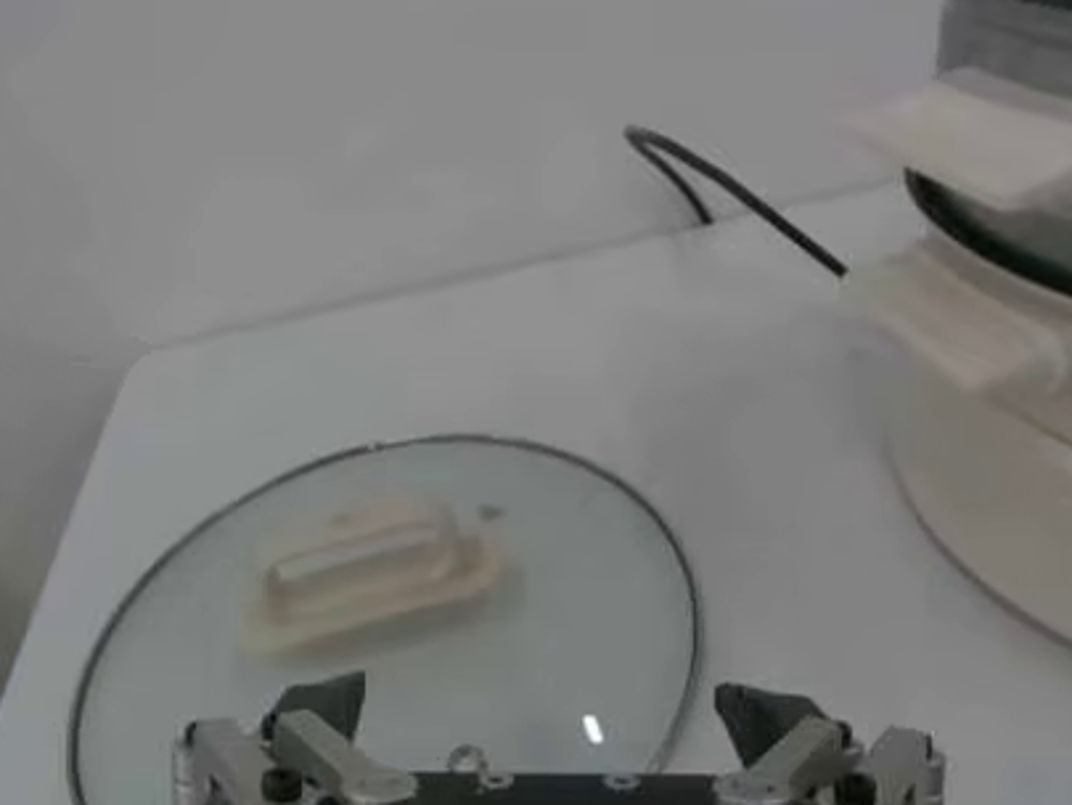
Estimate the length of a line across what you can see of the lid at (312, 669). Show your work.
Real span ~ 28.3 cm
Endpoints: (68, 748), (678, 553)
Span in the image = sqrt((678 - 68)**2 + (748 - 553)**2) = 640 px
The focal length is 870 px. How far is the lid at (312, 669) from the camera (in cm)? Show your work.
Distance from the camera = focal length * real span / span in the image = 870 * 28.3 / 640 = 38.5 cm
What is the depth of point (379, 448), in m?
0.497
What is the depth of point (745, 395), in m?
0.498
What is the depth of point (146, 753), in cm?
36.3
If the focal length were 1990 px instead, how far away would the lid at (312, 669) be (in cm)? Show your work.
Distance from the camera = focal length * real span / span in the image = 1990 * 28.3 / 640 = 88.0 cm
